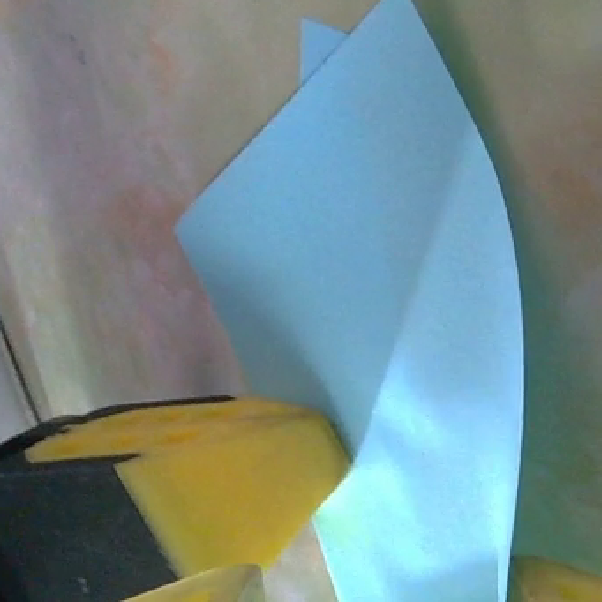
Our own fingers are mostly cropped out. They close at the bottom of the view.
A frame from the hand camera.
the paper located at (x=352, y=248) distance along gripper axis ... 0.04 metres.
